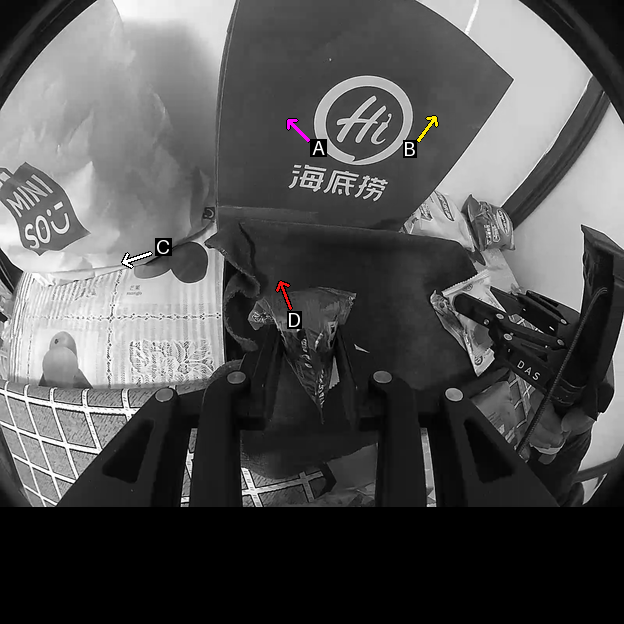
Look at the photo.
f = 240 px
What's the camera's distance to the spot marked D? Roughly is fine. About 23 centimeters.
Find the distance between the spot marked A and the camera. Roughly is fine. About 15 centimeters.
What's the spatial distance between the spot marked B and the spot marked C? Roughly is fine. About 31 centimeters.
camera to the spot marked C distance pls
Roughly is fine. About 18 centimeters.
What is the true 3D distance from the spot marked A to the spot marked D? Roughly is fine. About 15 centimeters.
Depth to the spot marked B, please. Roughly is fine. About 15 centimeters.
